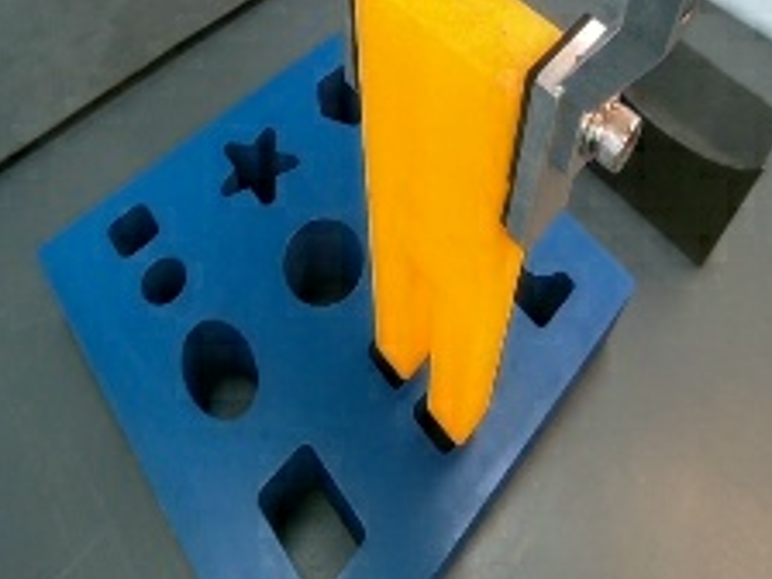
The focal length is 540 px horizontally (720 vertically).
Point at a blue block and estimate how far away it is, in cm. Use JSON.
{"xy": [180, 291], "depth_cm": 29.5}
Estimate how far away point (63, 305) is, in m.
0.26
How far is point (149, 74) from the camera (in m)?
0.41
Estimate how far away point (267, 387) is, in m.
0.25
